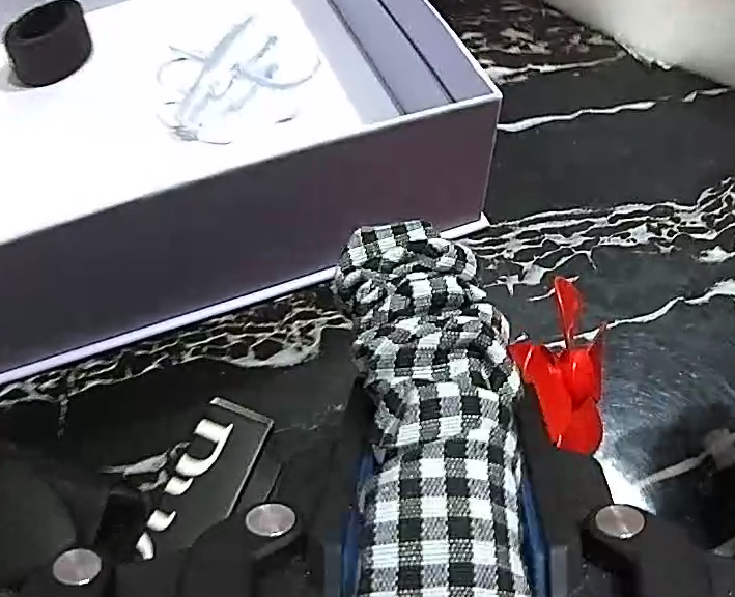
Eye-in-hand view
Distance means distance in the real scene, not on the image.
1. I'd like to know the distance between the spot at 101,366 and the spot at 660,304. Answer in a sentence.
distance from the spot at 101,366 to the spot at 660,304 is roughly 18.9cm
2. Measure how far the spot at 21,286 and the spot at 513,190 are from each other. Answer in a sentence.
The actual distance between the spot at 21,286 and the spot at 513,190 is close to 17.4cm.
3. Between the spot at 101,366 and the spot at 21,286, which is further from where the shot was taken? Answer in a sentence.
In terms of distance to the camera, between the spot at 21,286 and the spot at 101,366 the larger belongs to the spot at 101,366.
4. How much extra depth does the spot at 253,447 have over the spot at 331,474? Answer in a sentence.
The distance from the camera to the spot at 253,447 exceeds that to the spot at 331,474 by 6.0cm.
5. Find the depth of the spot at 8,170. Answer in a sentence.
The spot at 8,170 has a depth from the camera of 24.2cm.
